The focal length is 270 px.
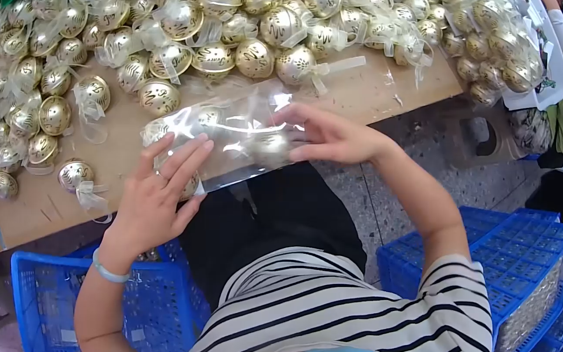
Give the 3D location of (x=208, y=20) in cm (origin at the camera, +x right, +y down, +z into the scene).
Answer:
(-9.6, -20.3, 29.9)

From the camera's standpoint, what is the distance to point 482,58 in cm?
33.3

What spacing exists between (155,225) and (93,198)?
0.125 m

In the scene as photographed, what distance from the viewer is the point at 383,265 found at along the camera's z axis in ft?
3.904

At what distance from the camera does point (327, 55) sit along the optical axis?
0.352m

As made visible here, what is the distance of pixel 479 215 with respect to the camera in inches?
42.18

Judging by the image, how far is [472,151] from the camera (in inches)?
46.74

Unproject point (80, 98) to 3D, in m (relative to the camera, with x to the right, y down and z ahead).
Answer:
(-0.280, -0.103, 0.284)

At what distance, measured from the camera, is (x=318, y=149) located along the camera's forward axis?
32.8 centimetres

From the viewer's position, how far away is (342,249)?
0.502m

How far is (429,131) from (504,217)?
0.616 metres

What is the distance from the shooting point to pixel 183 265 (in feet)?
2.184

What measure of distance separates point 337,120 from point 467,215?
4.010 feet

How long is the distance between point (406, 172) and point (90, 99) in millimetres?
452

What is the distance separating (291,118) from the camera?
33.4 centimetres

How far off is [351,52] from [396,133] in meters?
0.975

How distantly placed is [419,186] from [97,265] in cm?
44.9

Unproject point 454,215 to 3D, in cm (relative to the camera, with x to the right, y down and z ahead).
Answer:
(27.0, 6.7, 35.3)
